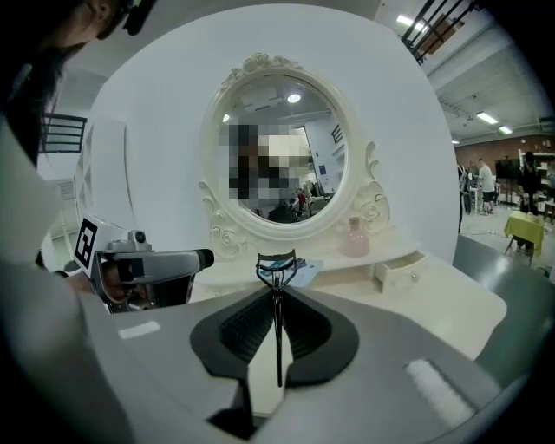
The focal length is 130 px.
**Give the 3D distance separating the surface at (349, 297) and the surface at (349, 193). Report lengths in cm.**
About 30.3 centimeters

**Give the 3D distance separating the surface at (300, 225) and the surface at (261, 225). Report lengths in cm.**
About 13.0 centimeters

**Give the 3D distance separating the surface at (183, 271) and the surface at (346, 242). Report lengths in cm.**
About 38.0 centimeters

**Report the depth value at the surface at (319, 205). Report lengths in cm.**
About 43.6 centimeters

